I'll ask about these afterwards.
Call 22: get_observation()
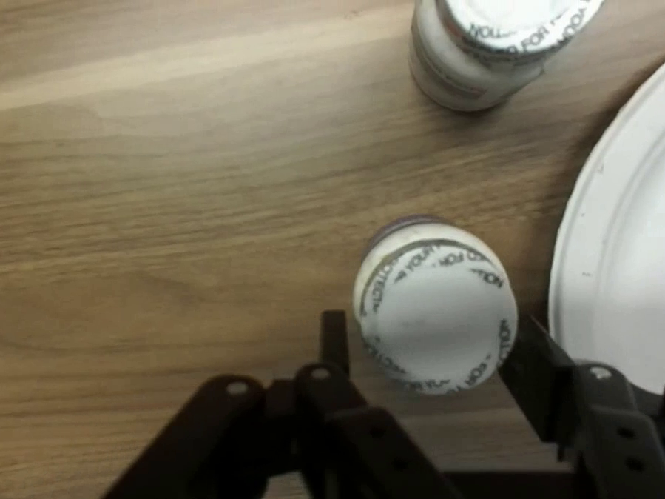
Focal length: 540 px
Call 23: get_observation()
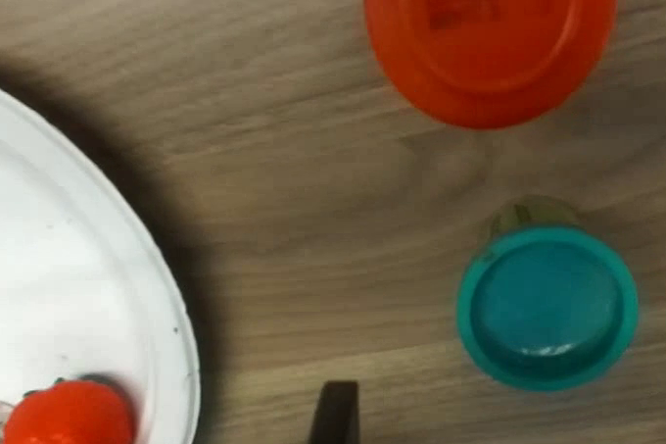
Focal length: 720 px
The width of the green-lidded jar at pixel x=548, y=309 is 5 cm.
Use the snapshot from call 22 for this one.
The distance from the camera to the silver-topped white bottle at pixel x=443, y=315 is 14 cm.
